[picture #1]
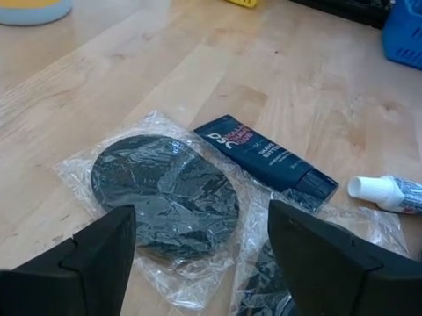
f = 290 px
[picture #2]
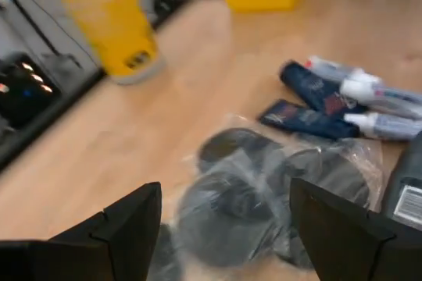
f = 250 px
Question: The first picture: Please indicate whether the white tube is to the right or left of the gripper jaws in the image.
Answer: right

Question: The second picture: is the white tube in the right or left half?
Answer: right

